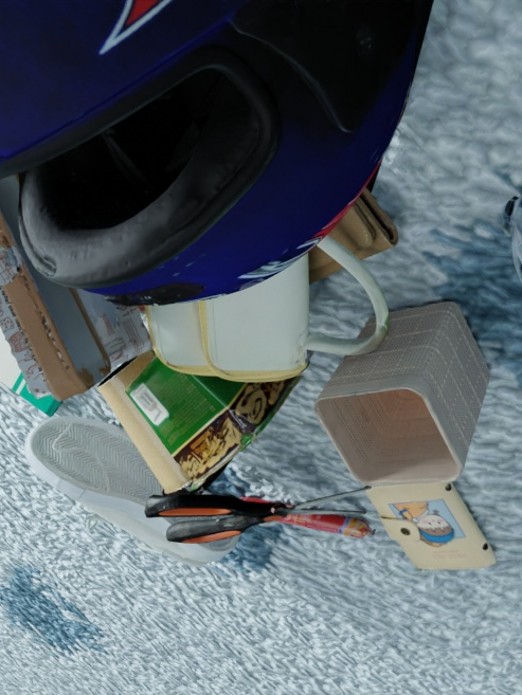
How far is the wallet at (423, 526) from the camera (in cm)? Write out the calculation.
Edges: (366, 491), (495, 562)
Real span across the view ≈ 13.3 cm
Span in the image = √((495 - 366)² + (562 - 491)²) = 147 px
Focal length ≈ 970 px
Distance from the camera = focal length × real span / span in the image = 970 × 13.3 / 147 = 87.8 cm
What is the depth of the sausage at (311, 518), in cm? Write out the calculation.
Edges: (264, 517), (373, 531)
Real span across the view ≈ 10.9 cm
Span in the image = √((373 - 264)² + (531 - 517)²) = 110 px
Distance from the camera = focal length × real span / span in the image = 970 × 10.9 / 110 = 96.1 cm
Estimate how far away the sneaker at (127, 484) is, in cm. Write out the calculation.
Edges: (35, 427), (226, 554)
Real span across the view ≈ 24.2 cm
Span in the image = √((226 - 35)² + (554 - 427)²) = 229 px
Distance from the camera = focal length × real span / span in the image = 970 × 24.2 / 229 = 102.5 cm
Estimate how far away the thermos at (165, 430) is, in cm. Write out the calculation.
Edges: (135, 358), (215, 478)
Real span across the view ≈ 13.5 cm
Span in the image = √((215 - 135)² + (478 - 358)²) = 144 px
Distance from the camera = focal length × real span / span in the image = 970 × 13.5 / 144 = 90.9 cm
